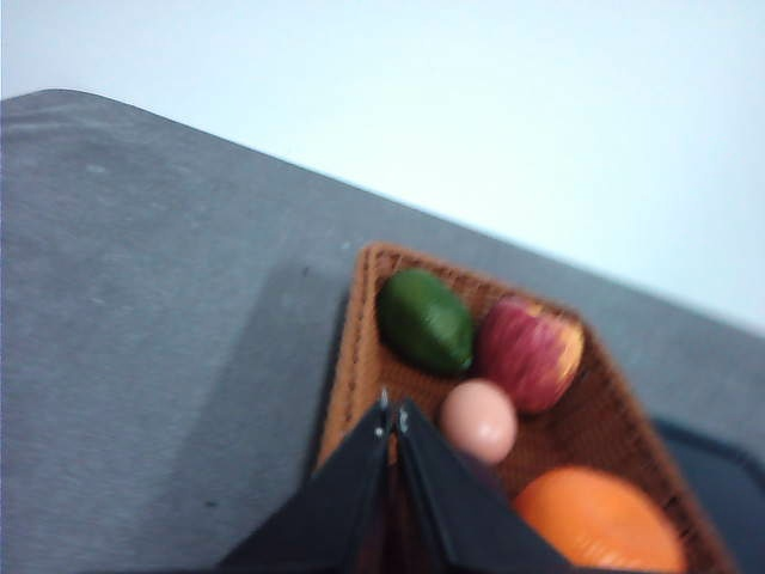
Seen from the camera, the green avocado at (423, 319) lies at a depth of 36.6 centimetres.
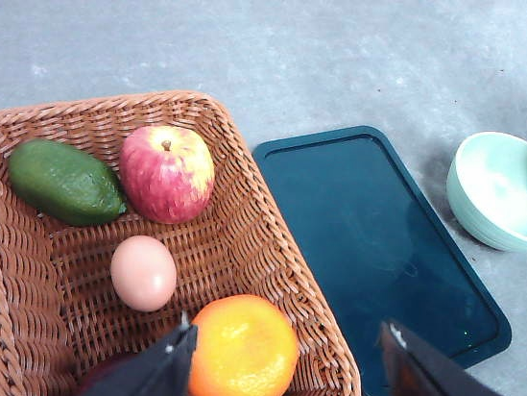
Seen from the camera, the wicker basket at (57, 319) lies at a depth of 30.3 centimetres.
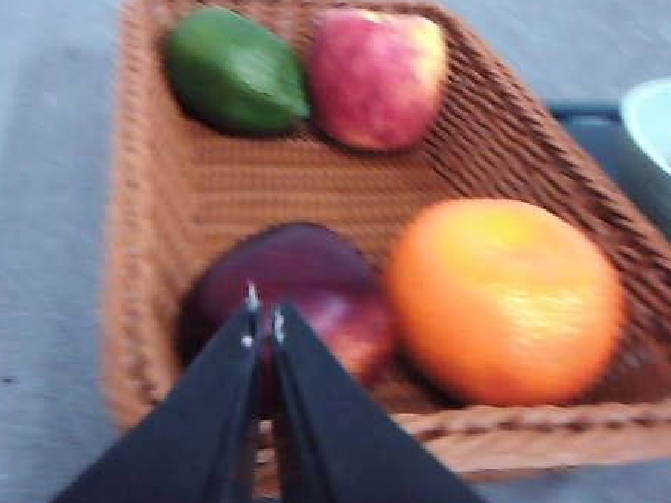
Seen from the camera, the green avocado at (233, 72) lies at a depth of 34.3 centimetres.
